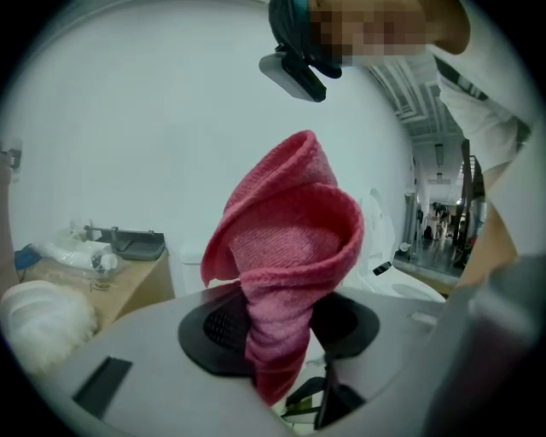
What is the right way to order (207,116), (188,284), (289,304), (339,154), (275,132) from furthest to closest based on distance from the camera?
(339,154)
(275,132)
(207,116)
(188,284)
(289,304)

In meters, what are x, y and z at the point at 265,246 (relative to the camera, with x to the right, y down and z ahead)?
(-0.005, 0.017, 0.074)

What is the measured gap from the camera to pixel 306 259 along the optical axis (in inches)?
2.74

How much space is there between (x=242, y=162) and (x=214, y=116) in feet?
0.748

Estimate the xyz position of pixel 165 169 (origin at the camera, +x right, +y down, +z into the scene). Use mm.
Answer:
(-388, -170, 361)

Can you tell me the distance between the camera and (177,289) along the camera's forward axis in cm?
39.4

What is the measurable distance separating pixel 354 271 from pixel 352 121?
1.051 m

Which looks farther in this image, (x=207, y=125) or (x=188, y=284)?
(x=207, y=125)

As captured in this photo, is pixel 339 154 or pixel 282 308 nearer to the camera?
pixel 282 308

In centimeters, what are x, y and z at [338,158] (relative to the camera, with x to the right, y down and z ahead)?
(37.4, -34.5, 67.1)

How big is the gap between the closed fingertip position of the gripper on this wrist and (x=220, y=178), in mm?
439

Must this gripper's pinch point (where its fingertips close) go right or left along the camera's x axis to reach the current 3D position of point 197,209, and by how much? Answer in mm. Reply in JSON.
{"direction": "left", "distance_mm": 283}

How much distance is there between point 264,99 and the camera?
0.471 meters

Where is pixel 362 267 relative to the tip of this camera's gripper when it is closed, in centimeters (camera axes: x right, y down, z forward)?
(54.2, 26.3, 57.7)

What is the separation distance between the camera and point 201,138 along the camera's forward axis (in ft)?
1.313

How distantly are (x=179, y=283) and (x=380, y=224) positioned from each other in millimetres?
1268

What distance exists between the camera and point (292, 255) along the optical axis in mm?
70

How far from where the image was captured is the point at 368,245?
2.208ft

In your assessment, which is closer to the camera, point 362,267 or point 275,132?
point 275,132

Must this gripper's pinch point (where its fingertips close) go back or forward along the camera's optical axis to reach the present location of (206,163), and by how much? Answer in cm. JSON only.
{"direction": "forward", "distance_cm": 30.9}

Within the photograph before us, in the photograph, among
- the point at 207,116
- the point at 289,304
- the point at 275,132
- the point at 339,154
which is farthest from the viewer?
the point at 339,154

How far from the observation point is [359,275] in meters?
0.673

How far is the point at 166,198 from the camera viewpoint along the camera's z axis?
14.73 inches

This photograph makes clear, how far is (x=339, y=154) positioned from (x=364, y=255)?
633 millimetres

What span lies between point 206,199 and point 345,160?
2.560ft

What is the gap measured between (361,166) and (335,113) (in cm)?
39.4

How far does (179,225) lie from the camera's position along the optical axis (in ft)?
1.308
